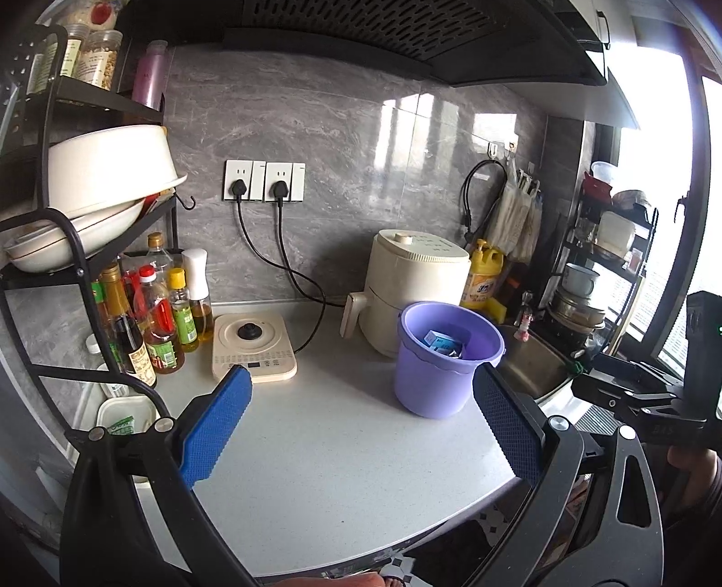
Measured from the camera, the farther of pixel 570,226 and pixel 460,89 is pixel 570,226.
Pixel 293,215 sits 60.4 centimetres from the camera.
Of the two, pixel 486,289 and pixel 424,280, the farther is pixel 486,289.
In camera coordinates, pixel 444,511 has a depth of 30.6 centimetres.
Pixel 298,361 sits 57.0 centimetres from the camera.
